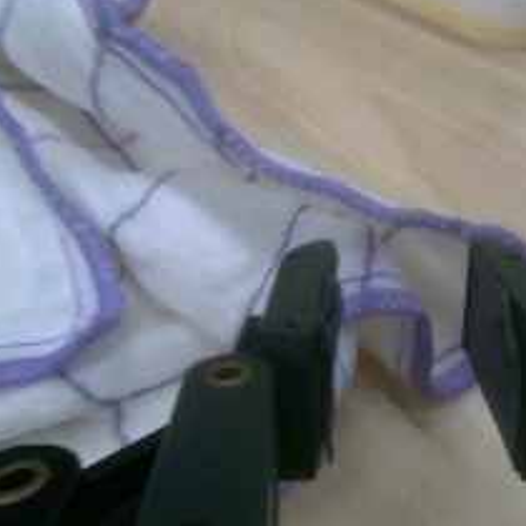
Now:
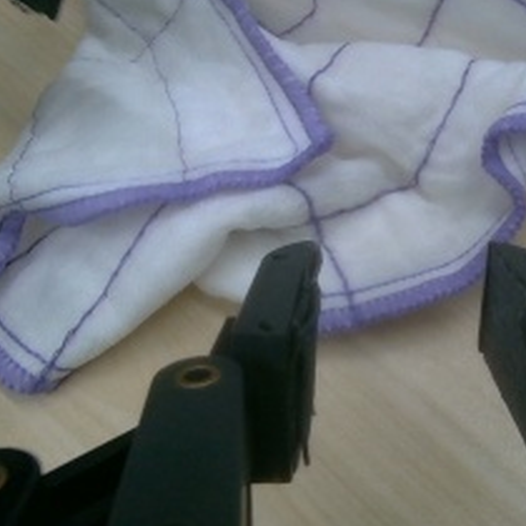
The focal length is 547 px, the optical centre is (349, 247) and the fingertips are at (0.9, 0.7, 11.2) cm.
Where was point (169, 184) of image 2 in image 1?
out of view
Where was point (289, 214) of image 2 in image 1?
[59, 414]
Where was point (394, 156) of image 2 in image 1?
[205, 325]
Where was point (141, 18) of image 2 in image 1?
out of view
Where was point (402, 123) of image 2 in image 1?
[213, 289]
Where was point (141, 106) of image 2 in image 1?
out of view
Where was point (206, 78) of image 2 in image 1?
[0, 216]
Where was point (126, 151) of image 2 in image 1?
out of view
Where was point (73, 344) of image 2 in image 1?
out of view
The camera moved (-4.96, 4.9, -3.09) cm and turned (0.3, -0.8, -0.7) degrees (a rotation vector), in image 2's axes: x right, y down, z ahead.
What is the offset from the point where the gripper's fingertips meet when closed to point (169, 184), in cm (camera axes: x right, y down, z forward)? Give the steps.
Match in image 1: out of view, so can't triangulate
Estimated depth: about 14.8 cm
Right of the camera = (x - centre x) * depth / focal length = (169 - 349) * 14.8 / 547 = -4.9 cm
Down from the camera = (y - centre y) * depth / focal length = (184 - 247) * 14.8 / 547 = -1.7 cm
Offset = (right, down, depth) - fingertips = (-4.9, -1.7, 14.8) - (0.9, 0.7, 11.2) = (-5.8, -2.4, 3.6) cm
Is that point where the fingertips would close? no
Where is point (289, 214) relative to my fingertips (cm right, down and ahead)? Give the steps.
Match in image 1: (59, 414)
Lens distortion: small
Corrected for the turn = (59, 414) rotated by (-0.3, 0.8, 0.7) degrees = (66, 412)
Shift in x = 66 - 289 = -223 px
Pixels from centre = 66 - 349 = -283 px
Depth = (focal length * move right - pixels from centre * move ahead) / shift = (547 * (-4.96) - (-283) * (-3.09)) / (-223) = (-2713.12 - 874.47) / (-223) = -3587.59 / (-223) = 16.1 cm
Right of the camera = (x - centre x) * depth / focal length = (289 - 349) * 16.1 / 547 = -1.8 cm
Down from the camera = (y - centre y) * depth / focal length = (214 - 247) * 16.1 / 547 = -1.0 cm
Offset = (right, down, depth) - fingertips = (-1.8, -1.0, 16.1) - (0.9, 0.7, 11.2) = (-2.7, -1.7, 4.9) cm
Is that point where the fingertips would close? no
